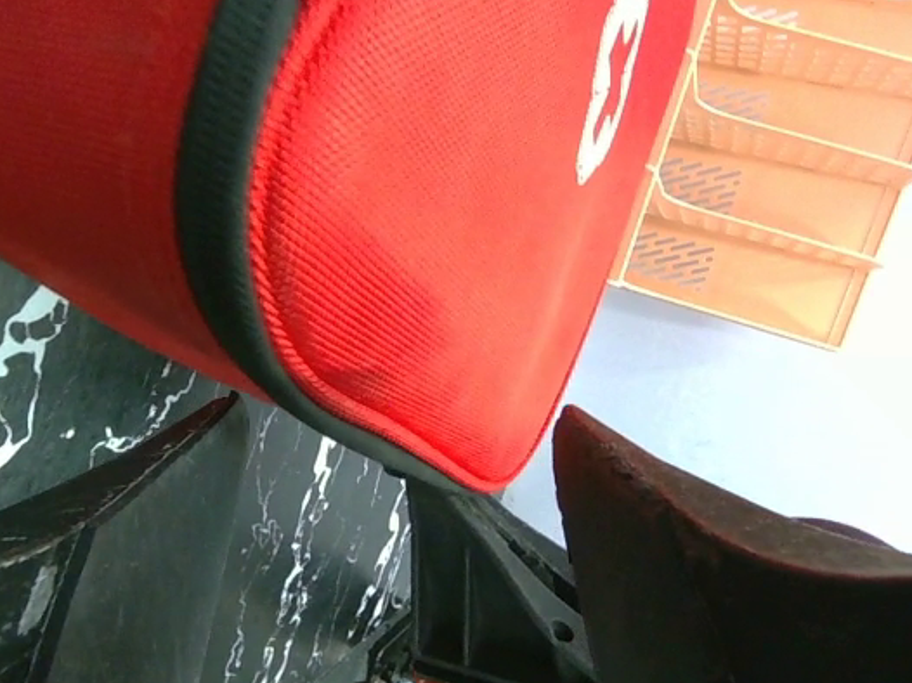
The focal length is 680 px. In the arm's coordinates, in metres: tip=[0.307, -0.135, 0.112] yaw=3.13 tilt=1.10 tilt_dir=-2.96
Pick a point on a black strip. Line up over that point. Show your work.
Black strip: at (255, 13)
Going straight down, the gripper lands at: (395, 415)
Gap right in the image ≈ -0.021 m
Gap up in the image ≈ 0.087 m
Image right, in the arm's axes = (cos(yaw), sin(yaw)) = (cos(3.13), sin(3.13)) = (-1.000, 0.012)
Image up, in the arm's axes = (-sin(yaw), cos(yaw)) = (-0.012, -1.000)
Move = gap right · image right + gap up · image up = -0.021 · (-1.000, 0.012) + 0.087 · (-0.012, -1.000) = (0.020, -0.087) m
Goal = tip + move = (0.307, -0.135) + (0.020, -0.087) = (0.327, -0.222) m
Distance to move = √(0.020² + (-0.087)²) = 0.089 m
Lined up before moving (within 0.02 m)? 0.089 ≥ 0.02, so no
